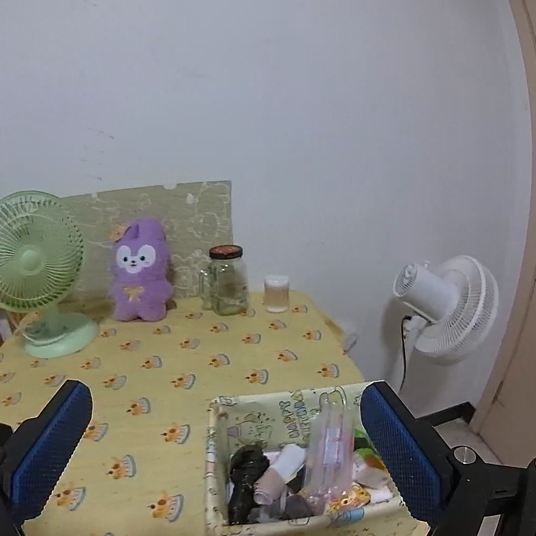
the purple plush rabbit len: 22.5 cm
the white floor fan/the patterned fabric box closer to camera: the patterned fabric box
